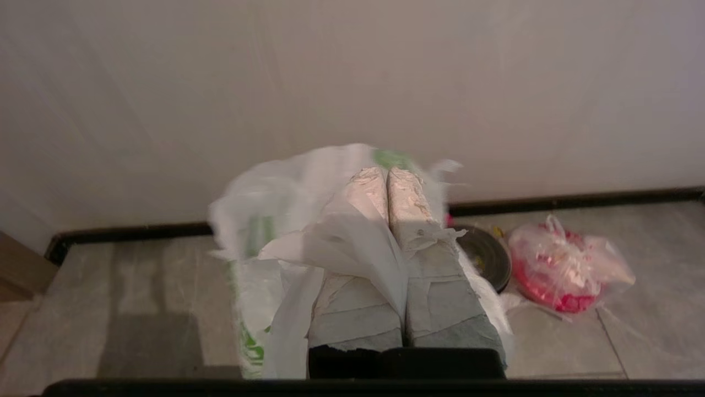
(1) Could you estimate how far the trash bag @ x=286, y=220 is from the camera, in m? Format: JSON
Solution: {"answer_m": 0.271}
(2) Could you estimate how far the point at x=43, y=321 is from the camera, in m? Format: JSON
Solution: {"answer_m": 0.777}
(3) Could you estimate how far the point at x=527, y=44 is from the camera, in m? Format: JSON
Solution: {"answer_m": 0.541}
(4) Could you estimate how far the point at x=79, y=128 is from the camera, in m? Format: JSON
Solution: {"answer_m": 0.633}
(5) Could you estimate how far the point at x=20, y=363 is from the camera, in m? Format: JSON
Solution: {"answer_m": 0.722}
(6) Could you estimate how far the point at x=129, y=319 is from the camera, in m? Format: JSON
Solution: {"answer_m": 0.766}
